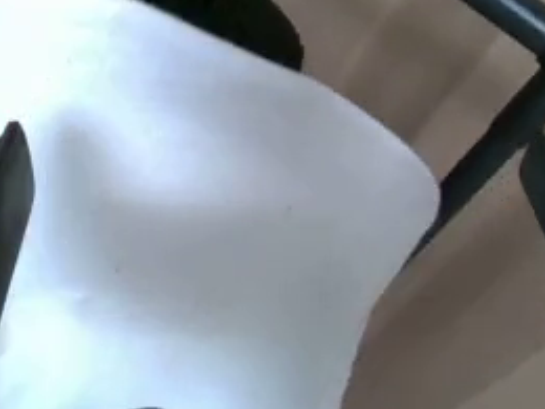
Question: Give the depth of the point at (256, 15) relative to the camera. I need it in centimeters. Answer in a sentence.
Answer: I'd say 50.3 cm.

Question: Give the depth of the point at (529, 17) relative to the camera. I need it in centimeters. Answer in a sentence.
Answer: I'd say 33.3 cm.

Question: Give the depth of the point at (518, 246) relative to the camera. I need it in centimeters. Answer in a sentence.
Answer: I'd say 69.5 cm.

